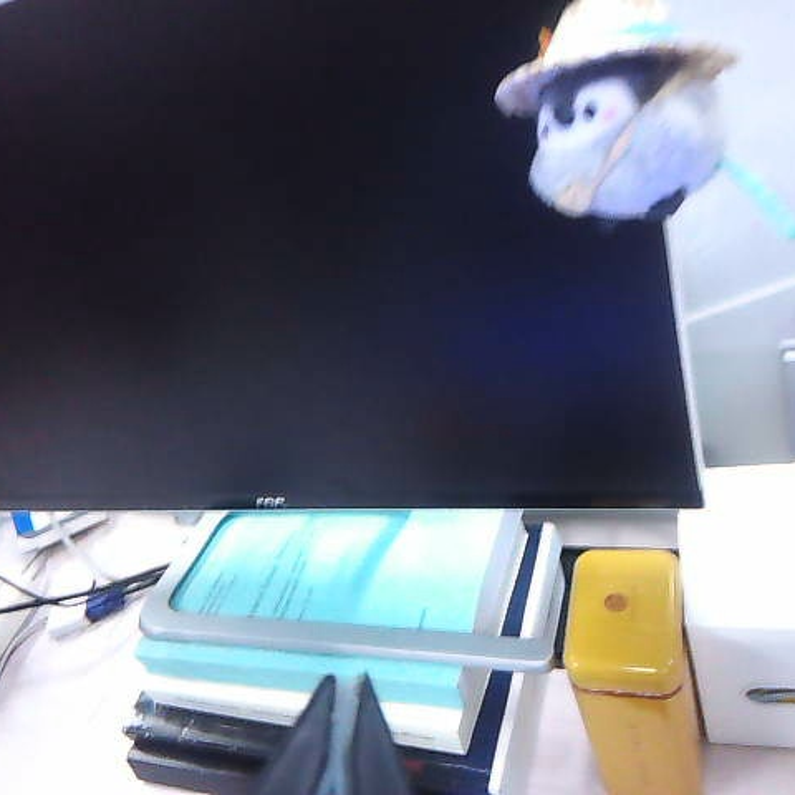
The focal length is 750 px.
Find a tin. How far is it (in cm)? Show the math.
Location: (630, 661)
Endpoints: (569, 681), (689, 666)
Span in pixels = sqrt((689 - 569)^2 + (681 - 666)^2) = 121 px
Actual span: about 6.2 cm
Depth = focal length * actual span / span in pixels = 750 * 6.2 / 121 = 38.4 cm
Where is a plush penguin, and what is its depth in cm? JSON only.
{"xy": [623, 118], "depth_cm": 22.6}
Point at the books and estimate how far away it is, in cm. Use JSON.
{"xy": [356, 572], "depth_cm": 54.7}
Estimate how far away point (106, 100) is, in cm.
33.9
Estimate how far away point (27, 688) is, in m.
0.695
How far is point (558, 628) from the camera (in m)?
0.572
